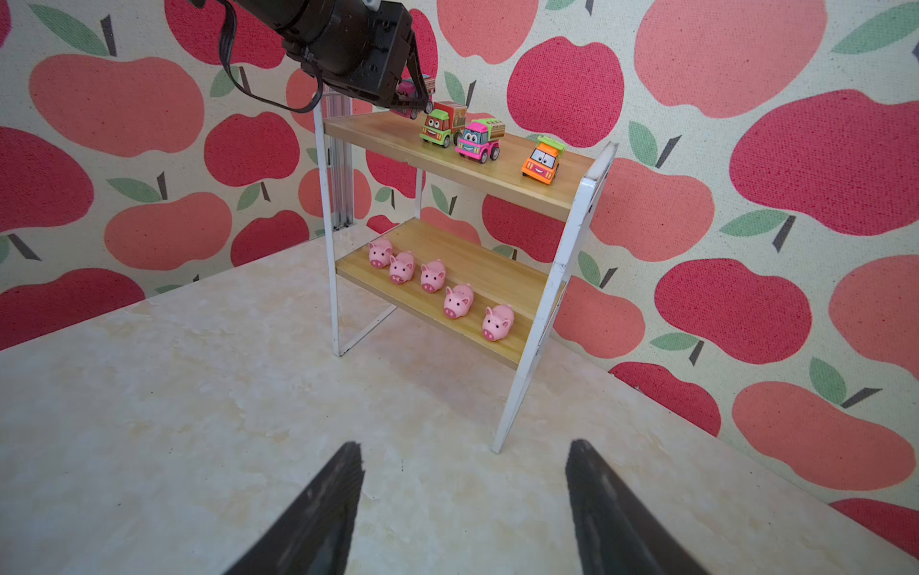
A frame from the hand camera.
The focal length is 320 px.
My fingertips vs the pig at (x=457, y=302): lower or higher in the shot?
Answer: Lower.
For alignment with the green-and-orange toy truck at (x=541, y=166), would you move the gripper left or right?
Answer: Right.
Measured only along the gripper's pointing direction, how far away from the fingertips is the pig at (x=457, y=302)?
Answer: Approximately 0.267 metres.
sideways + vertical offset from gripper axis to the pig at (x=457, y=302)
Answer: 0.003 metres to the left / 0.114 metres down.
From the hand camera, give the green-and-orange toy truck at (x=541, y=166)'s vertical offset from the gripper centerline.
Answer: 0.037 metres up.
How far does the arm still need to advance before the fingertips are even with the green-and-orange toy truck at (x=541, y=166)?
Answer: Approximately 0.241 metres.
